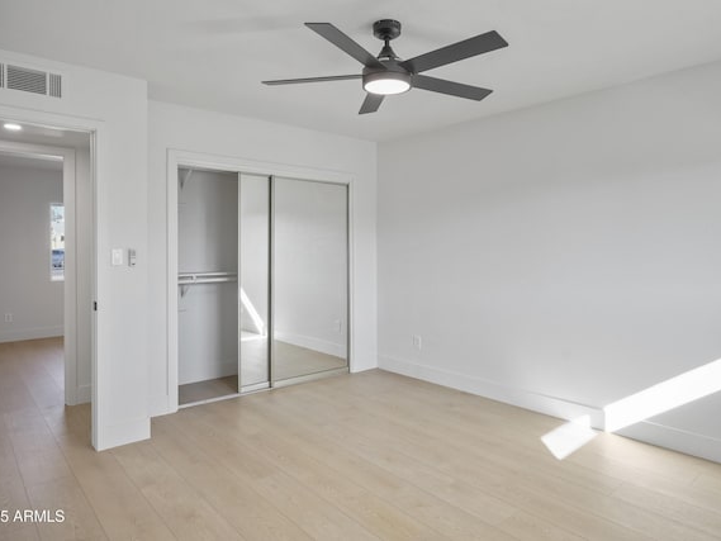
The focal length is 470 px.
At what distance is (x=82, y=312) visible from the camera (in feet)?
14.1

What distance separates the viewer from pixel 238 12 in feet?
7.96

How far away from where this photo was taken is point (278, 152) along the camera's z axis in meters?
4.56

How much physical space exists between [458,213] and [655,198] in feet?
5.71

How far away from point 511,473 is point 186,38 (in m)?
3.18

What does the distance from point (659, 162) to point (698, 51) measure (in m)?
0.70

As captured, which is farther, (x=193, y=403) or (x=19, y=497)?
(x=193, y=403)

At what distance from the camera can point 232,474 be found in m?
2.88

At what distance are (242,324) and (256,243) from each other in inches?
30.8

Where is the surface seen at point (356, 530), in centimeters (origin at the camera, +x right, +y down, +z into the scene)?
(-2, 125, 228)

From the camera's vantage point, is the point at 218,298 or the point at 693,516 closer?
the point at 693,516

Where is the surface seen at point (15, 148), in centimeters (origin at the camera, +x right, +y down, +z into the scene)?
(-288, -102, 407)

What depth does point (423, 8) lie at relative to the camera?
2335 millimetres

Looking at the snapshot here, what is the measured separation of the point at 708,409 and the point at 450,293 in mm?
2255

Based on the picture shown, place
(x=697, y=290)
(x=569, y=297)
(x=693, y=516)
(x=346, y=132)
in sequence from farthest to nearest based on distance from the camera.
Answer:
1. (x=346, y=132)
2. (x=569, y=297)
3. (x=697, y=290)
4. (x=693, y=516)

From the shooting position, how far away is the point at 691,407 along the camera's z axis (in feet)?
9.91

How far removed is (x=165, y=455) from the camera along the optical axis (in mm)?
3151

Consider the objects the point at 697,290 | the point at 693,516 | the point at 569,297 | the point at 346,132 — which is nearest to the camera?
the point at 693,516

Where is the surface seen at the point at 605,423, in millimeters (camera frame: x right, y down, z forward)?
(1822, 1142, 3448)

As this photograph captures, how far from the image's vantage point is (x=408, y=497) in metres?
2.58

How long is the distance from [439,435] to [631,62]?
283 cm

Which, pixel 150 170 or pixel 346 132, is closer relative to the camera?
pixel 150 170

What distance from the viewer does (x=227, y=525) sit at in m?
2.35
